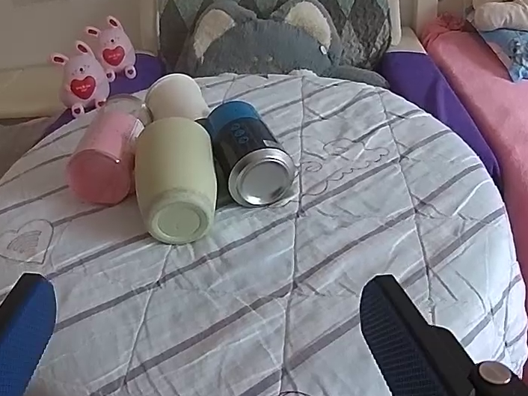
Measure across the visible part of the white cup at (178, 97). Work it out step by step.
Actual span: about 6.8 cm
Edges: (146, 97), (203, 97)
Apparent span = 203 - 146 = 57 px
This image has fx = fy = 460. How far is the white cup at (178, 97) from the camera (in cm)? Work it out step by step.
Distance = focal length * actual span / apparent span = 460 * 6.8 / 57 = 54.9 cm
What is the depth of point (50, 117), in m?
1.345
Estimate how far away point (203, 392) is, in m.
0.272
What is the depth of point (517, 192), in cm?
65.1
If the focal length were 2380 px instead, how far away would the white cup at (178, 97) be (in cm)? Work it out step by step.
Distance = focal length * actual span / apparent span = 2380 * 6.8 / 57 = 283.9 cm
